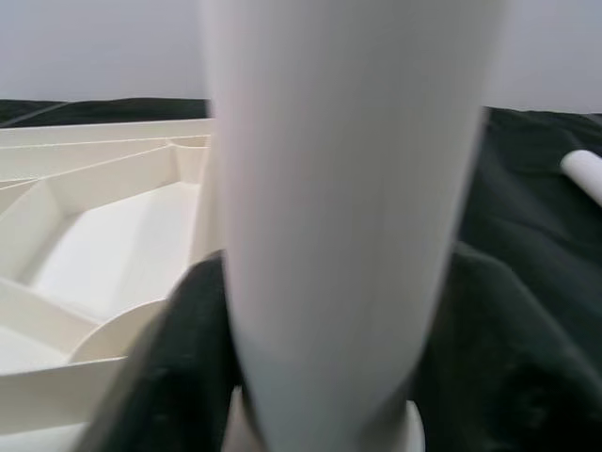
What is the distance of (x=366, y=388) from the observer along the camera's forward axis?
0.198 ft

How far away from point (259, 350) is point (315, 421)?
16mm

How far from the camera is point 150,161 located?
307 millimetres

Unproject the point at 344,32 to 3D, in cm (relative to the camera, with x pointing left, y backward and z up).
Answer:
(-0.5, -4.9, 2.4)

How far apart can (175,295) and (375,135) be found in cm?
4.2

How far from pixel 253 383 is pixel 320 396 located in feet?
0.038

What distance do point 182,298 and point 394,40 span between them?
5.0 centimetres

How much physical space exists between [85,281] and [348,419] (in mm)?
182

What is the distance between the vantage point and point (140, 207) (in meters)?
0.274

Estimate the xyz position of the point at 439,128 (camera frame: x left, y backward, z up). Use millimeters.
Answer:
(-21, -58, 14)

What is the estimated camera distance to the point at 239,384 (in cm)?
6.6

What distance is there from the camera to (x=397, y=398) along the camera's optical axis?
2.54 inches

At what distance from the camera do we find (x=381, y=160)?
5.7 cm

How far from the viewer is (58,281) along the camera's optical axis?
0.200m

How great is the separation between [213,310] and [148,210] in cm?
23.2

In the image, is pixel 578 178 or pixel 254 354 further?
pixel 578 178

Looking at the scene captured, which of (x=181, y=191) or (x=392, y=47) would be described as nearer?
(x=392, y=47)

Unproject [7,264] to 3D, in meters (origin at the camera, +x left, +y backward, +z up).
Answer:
(0.165, -0.209, -0.024)

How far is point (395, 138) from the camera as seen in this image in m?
0.056

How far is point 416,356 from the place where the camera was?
63 mm
